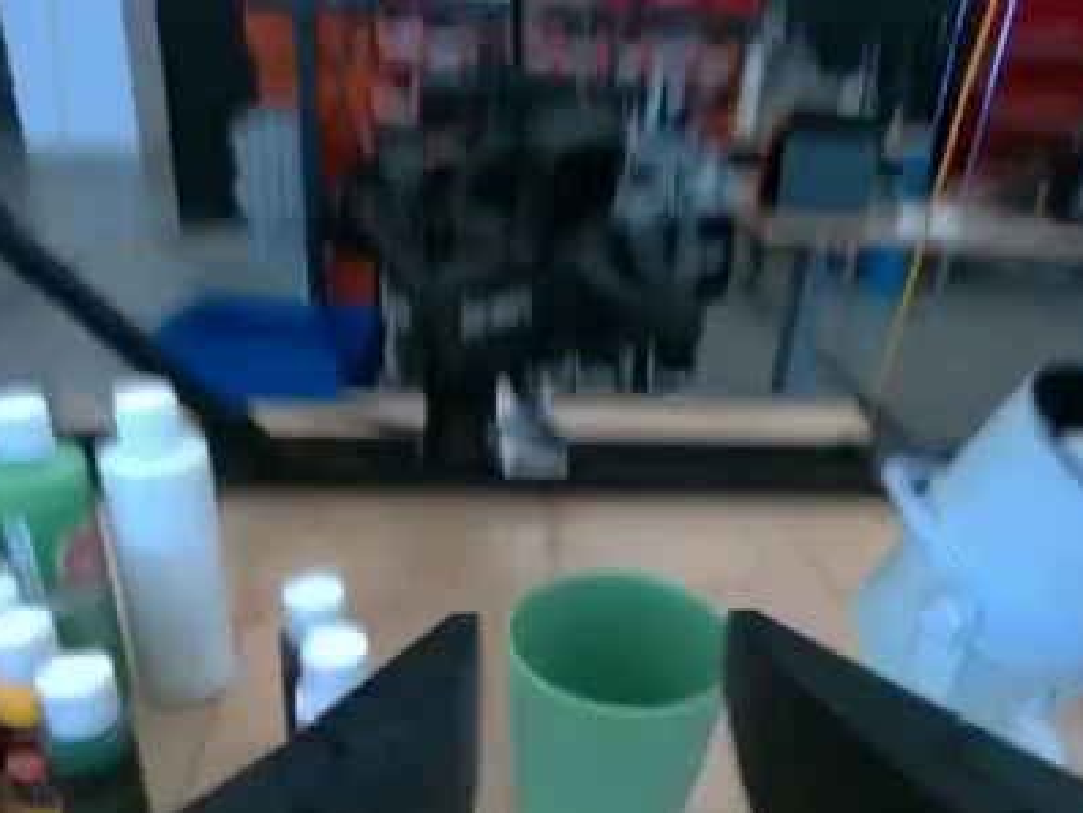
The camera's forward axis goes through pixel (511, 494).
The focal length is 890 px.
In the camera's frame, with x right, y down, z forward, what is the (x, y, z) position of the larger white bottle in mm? [-163, -15, 403]
